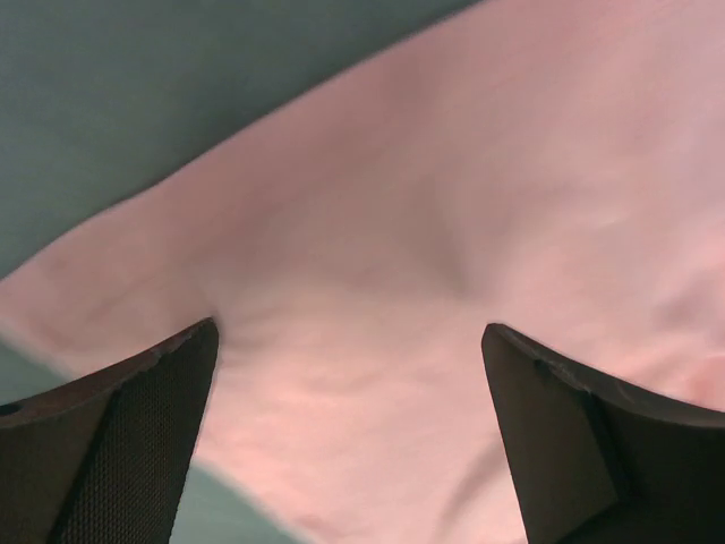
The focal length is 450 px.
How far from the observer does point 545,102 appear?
0.463 ft

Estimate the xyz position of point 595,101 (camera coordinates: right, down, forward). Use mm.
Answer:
(76, -57, 145)

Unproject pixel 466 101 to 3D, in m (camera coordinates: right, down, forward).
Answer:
(0.031, -0.053, 0.136)

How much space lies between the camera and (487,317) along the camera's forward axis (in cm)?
17.6

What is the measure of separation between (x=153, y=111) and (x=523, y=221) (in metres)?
0.124

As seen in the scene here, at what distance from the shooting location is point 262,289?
5.90 inches

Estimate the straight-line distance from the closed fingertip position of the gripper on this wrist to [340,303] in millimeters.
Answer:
13

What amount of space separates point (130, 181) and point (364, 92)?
7.2cm

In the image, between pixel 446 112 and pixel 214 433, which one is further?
pixel 214 433

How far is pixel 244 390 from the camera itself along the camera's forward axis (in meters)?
0.167

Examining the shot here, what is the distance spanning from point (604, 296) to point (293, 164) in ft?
0.452

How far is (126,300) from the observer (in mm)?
142

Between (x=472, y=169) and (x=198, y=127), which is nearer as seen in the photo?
(x=198, y=127)

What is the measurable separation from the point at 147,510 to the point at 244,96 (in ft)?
0.345

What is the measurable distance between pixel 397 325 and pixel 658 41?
12.7 centimetres

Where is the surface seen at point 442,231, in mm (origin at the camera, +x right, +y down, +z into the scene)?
(27, -15, 154)

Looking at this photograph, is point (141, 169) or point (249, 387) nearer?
point (141, 169)

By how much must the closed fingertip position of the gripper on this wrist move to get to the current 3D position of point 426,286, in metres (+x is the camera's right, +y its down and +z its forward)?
(0.026, -0.014, 0.014)

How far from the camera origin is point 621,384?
0.089 m

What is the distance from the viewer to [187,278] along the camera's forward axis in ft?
0.468

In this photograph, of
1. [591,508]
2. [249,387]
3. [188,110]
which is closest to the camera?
[591,508]

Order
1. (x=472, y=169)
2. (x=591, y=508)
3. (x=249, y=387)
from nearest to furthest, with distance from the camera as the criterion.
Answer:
1. (x=591, y=508)
2. (x=472, y=169)
3. (x=249, y=387)

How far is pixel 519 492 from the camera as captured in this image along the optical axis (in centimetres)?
11.8

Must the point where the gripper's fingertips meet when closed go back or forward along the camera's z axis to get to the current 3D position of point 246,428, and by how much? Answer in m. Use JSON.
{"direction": "forward", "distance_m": 0.027}

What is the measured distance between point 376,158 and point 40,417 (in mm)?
106

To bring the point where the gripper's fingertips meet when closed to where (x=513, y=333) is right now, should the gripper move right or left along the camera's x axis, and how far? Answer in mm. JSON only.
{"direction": "right", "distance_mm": 46}

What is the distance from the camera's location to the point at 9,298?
134mm
